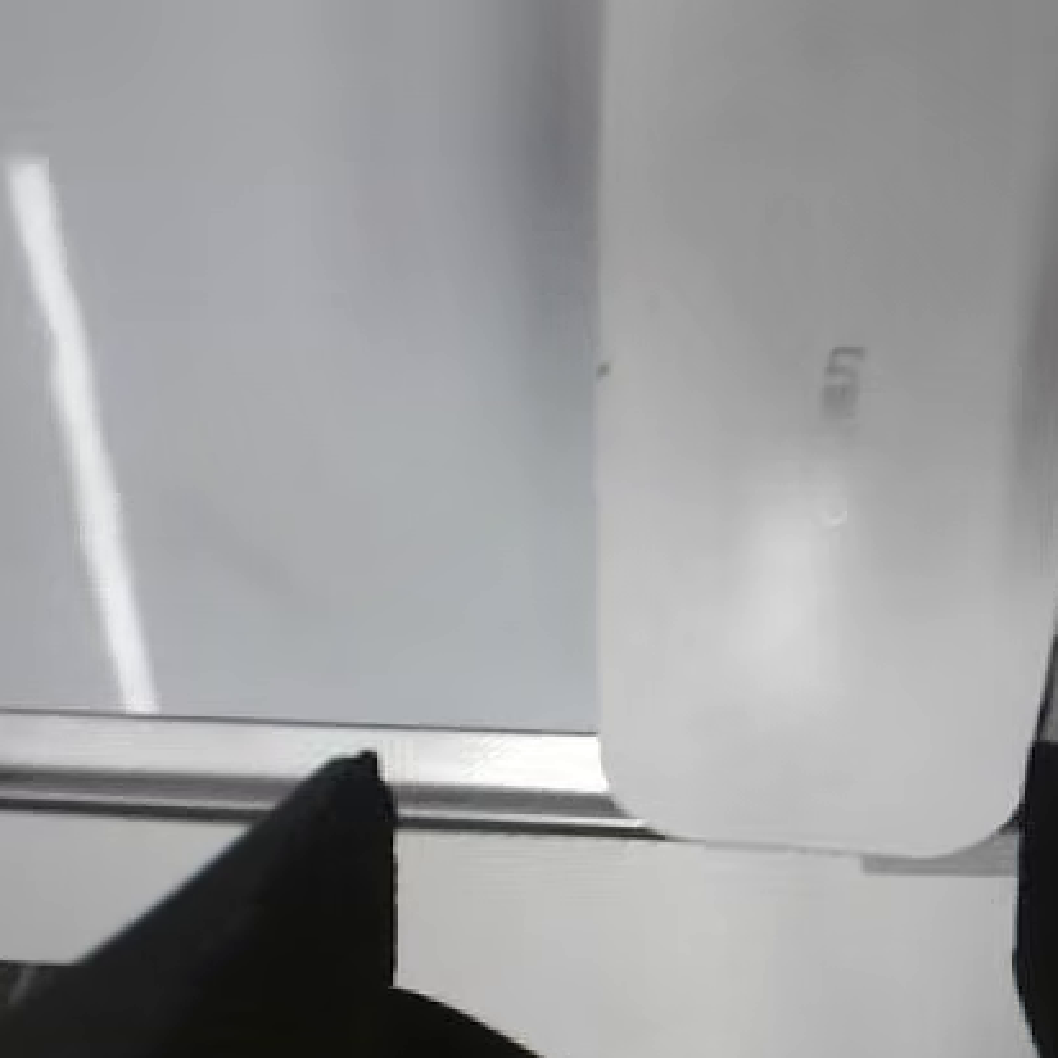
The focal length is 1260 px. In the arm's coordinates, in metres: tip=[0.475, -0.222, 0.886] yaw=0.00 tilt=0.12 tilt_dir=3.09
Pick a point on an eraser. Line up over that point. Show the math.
Eraser: pixel (833, 435)
Where the gripper would land: (740, 598)
Offset right in the image ≈ 0.011 m
Offset up in the image ≈ 0.023 m
Image right, in the arm's axes = (cos(yaw), sin(yaw)) = (cos(0.00), sin(0.00)) = (1.000, 0.000)
Image up, in the arm's axes = (-sin(yaw), cos(yaw)) = (0.000, 1.000)
Move = offset right · image right + offset up · image up = 0.011 · (1.000, 0.000) + 0.023 · (0.000, 1.000) = (0.011, 0.023) m
Goal = tip + move = (0.475, -0.222) + (0.011, 0.023) = (0.486, -0.199) m
Distance to move = √(0.011² + 0.023²) = 0.025 m
Lined up to begin with (within 0.02 m)? 0.025 ≥ 0.02, so no
